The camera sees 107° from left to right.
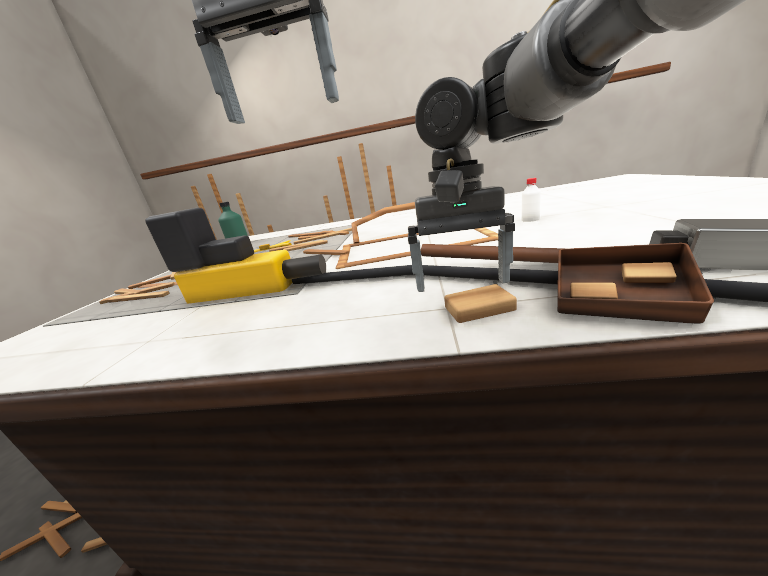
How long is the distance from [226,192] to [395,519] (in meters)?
3.02

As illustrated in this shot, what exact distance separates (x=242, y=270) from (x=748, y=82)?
3.68 m

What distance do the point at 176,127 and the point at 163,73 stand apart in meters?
0.40

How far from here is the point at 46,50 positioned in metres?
2.19

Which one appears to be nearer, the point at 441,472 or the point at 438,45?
the point at 441,472

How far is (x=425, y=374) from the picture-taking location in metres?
0.35

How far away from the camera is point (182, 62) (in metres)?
2.36

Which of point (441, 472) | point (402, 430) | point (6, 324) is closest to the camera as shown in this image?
point (402, 430)

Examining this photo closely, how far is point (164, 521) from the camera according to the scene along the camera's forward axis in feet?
2.25

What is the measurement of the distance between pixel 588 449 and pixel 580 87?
1.753 ft

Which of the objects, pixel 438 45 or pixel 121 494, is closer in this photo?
pixel 121 494

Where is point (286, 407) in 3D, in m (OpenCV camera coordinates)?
(-0.173, 0.212, 0.499)

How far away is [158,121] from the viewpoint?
255.3cm

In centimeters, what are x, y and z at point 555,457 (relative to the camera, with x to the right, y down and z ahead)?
(29.8, 29.5, 49.1)

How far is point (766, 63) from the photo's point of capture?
204.9 centimetres

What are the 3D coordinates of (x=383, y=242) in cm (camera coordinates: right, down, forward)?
(-0.2, -15.2, 94.5)

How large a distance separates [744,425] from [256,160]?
3114mm

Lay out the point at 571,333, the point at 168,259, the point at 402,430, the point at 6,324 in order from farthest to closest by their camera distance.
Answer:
the point at 6,324 → the point at 168,259 → the point at 402,430 → the point at 571,333

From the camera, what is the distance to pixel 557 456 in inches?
19.26

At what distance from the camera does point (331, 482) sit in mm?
571

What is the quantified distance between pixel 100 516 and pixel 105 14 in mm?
3542

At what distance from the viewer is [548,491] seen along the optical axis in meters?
0.53
